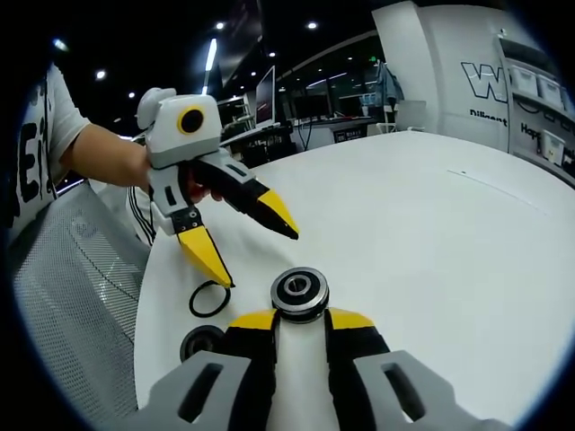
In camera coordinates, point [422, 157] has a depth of 39 centimetres.
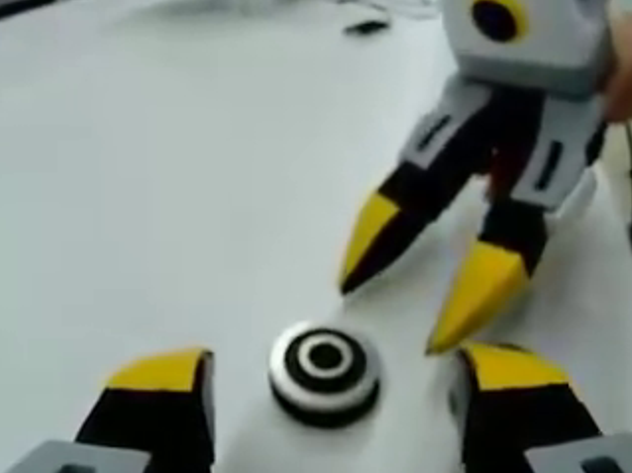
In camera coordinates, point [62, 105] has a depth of 35 centimetres.
